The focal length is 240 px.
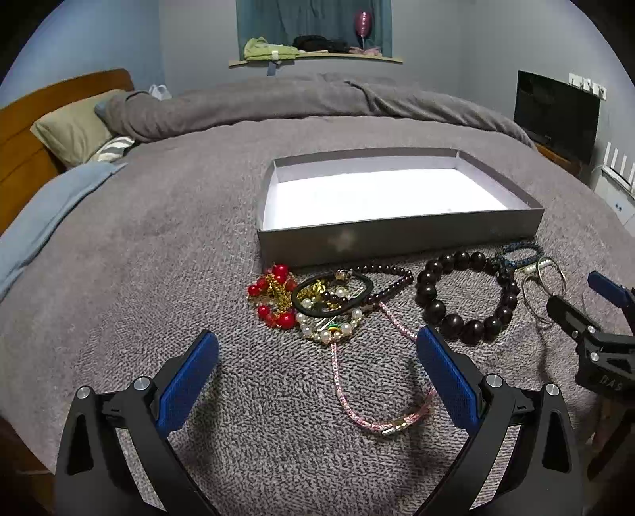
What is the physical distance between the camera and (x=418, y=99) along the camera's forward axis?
2.182ft

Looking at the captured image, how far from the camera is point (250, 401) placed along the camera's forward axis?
0.11 m

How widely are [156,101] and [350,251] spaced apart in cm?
120.1

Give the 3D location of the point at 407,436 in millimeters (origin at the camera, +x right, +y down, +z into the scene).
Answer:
(47, 91, 98)

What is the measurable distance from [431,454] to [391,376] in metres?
0.05

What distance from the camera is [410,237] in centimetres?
17.5

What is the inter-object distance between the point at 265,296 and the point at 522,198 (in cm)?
30.0

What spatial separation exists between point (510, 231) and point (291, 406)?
24.0 cm

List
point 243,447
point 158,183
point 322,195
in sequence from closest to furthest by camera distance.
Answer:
1. point 243,447
2. point 322,195
3. point 158,183

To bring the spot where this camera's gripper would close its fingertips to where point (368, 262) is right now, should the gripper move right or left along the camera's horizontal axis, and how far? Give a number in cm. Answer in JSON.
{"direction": "right", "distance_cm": 3.9}

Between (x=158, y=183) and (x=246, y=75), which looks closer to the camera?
(x=158, y=183)

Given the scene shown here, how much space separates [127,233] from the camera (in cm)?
25.8

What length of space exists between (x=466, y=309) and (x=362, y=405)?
3.71 inches

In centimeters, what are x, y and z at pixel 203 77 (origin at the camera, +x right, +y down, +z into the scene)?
(-105.7, -171.3, 158.6)

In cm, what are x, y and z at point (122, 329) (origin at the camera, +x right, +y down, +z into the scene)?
(-13.8, 4.7, 12.8)

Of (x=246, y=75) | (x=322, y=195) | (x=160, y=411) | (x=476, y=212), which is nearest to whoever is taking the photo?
(x=160, y=411)

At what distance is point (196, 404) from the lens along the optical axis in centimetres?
10.7

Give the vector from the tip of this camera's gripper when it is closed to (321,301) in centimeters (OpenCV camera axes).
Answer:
(0.3, -1.0, 2.1)

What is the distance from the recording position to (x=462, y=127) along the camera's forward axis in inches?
25.52

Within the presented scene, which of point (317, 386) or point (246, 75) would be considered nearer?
point (317, 386)

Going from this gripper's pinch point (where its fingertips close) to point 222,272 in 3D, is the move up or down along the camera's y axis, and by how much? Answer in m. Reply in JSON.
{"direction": "up", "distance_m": 0.027}

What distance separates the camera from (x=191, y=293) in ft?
0.52

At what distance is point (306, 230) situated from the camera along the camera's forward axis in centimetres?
16.4

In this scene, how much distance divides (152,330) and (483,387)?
17.8cm

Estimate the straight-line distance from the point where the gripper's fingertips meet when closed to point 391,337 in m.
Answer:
0.04

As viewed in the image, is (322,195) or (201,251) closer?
(201,251)

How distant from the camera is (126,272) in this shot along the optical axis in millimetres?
189
